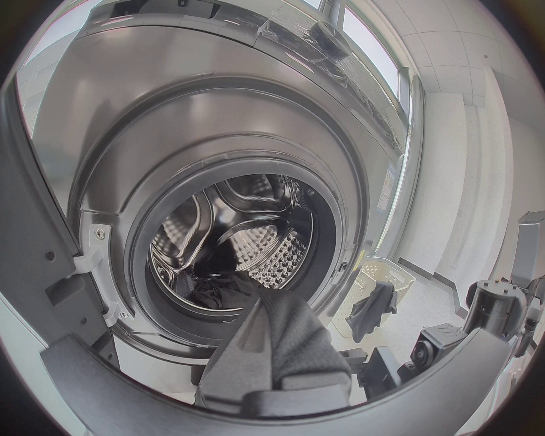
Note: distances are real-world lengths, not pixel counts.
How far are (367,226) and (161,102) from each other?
0.358m

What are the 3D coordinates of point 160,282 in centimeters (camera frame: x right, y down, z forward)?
(-17.4, 9.9, 18.5)

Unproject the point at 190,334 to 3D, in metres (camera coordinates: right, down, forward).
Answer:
(-0.126, 0.180, 0.174)

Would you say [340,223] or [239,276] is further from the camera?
[239,276]

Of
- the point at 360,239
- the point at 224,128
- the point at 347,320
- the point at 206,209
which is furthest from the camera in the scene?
the point at 347,320

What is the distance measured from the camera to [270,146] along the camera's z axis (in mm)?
138

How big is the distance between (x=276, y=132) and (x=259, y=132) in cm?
1.9

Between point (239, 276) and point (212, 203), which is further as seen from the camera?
point (212, 203)

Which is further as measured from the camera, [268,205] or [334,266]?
[268,205]

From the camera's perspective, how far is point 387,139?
0.697 feet

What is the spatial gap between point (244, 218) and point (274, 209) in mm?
116

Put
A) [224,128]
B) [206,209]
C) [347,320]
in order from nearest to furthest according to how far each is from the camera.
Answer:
[224,128] < [206,209] < [347,320]

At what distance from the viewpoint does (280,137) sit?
14.1 cm

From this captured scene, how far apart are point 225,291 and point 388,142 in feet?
1.487

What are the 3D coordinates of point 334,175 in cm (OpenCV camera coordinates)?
(8.7, -6.0, 19.3)

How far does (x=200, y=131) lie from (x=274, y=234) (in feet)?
1.579

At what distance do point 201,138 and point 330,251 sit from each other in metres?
0.258

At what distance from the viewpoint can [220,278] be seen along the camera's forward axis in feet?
1.077

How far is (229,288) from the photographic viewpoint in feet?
0.998

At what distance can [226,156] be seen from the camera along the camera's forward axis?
120 mm

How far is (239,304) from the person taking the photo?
27.9 cm

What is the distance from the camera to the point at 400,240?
5.390 ft

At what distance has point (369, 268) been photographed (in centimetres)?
74.0
